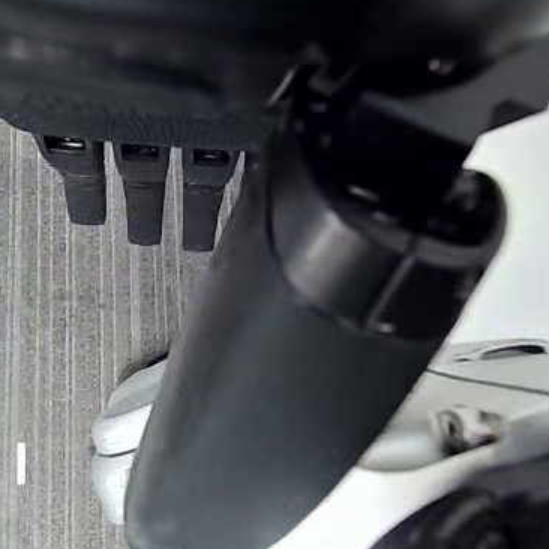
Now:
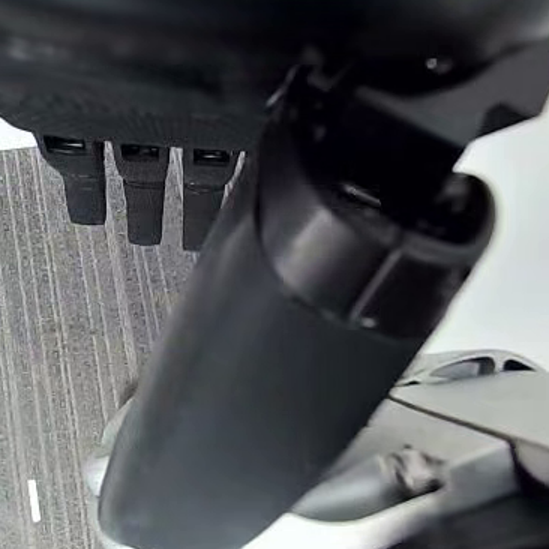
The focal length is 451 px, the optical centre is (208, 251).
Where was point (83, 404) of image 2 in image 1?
[82, 375]
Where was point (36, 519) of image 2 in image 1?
[20, 482]
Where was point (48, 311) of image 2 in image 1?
[61, 279]
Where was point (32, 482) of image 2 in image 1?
[21, 444]
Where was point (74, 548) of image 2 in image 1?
[53, 516]
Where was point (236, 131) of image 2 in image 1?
on the gripper
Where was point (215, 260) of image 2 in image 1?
on the gripper
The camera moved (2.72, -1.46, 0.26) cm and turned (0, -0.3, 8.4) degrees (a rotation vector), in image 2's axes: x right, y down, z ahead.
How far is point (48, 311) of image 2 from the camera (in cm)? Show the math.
Match in image 1: (61, 279)
Lens distortion: small
Without the rotation = (61, 279) rotated by (0, 0.3, -8.4) degrees = (69, 300)
Disparity in x = 69 - 48 = 21 px
Pixels from centre = 69 - 208 = -139 px
Depth = (focal length * move right - pixels from centre * move ahead) / disparity = (451 * 2.72 - (-139) * 0.26) / 21 = (1226.72 - (-36.14)) / 21 = 1262.86 / 21 = 60.1 cm
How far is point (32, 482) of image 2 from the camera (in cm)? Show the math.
Match in image 1: (21, 444)
Lens distortion: small
Without the rotation = (21, 444) rotated by (0, 0.3, -8.4) degrees = (54, 469)
Disparity in x = 54 - 32 = 22 px
Pixels from centre = 54 - 208 = -154 px
Depth = (focal length * move right - pixels from centre * move ahead) / disparity = (451 * 2.72 - (-154) * 0.26) / 22 = (1226.72 - (-40.04)) / 22 = 1266.76 / 22 = 57.6 cm
